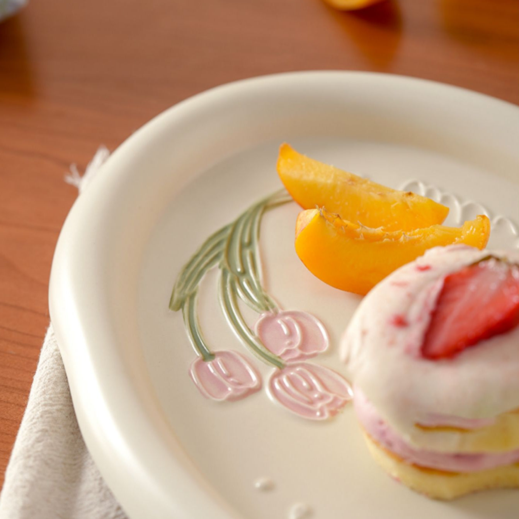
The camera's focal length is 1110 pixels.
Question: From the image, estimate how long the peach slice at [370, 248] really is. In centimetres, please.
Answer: Approximately 5.7 centimetres.

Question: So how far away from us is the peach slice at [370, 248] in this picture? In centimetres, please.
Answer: Approximately 32.9 centimetres.

